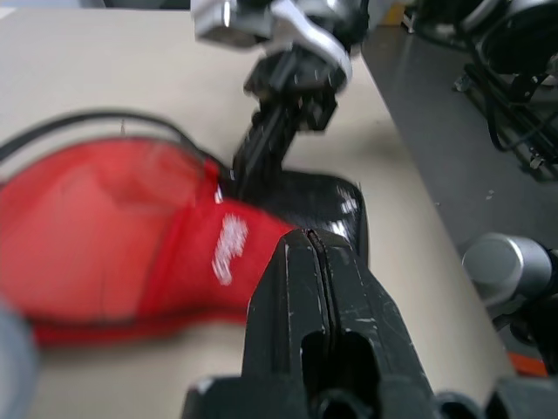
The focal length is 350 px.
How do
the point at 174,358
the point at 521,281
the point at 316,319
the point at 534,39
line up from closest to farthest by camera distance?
the point at 316,319, the point at 174,358, the point at 534,39, the point at 521,281

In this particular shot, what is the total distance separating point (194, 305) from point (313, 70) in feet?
0.522

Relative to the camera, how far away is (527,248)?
0.368 metres

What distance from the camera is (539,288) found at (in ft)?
1.178

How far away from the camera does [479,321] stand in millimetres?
214

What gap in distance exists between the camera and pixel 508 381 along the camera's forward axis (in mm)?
53

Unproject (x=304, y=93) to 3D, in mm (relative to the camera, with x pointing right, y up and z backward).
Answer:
(17, 76, -222)

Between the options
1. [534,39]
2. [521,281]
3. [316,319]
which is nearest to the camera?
[316,319]

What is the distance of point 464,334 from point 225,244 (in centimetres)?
15.6

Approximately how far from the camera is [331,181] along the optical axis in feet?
0.829

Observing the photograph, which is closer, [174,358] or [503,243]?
[174,358]

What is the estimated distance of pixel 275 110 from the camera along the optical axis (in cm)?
23.0

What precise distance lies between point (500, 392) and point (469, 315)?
19.2 cm

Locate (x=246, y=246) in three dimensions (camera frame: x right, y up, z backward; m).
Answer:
(-0.018, -0.020, -0.197)

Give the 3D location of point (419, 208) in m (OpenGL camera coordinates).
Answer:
(0.115, 0.002, -0.278)

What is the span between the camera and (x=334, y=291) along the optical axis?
6.6 centimetres

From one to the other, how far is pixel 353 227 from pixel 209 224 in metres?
0.093

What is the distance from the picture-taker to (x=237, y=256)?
0.193 meters

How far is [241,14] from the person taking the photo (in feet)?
0.633

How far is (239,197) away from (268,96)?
0.069 metres

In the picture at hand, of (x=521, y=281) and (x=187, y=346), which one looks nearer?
(x=187, y=346)

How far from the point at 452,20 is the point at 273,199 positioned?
0.691 feet

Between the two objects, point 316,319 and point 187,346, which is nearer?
point 316,319
